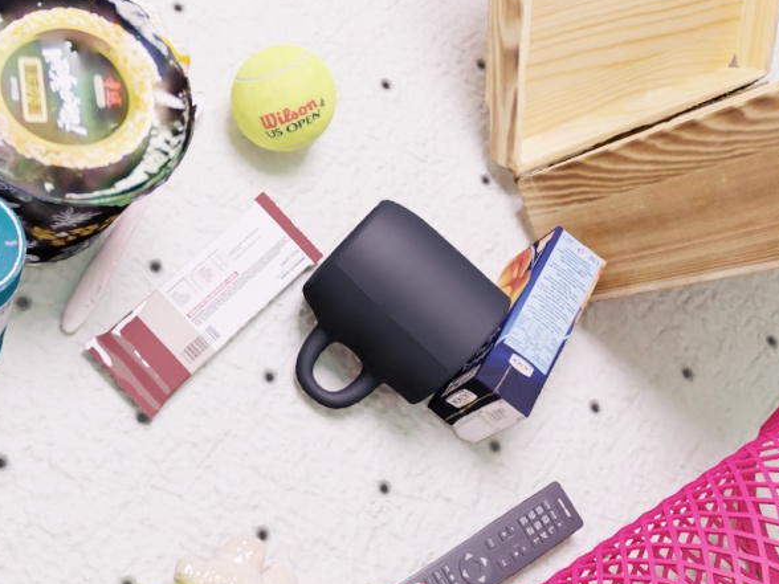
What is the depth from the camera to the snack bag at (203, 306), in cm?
71.0
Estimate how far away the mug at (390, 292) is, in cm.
71.0
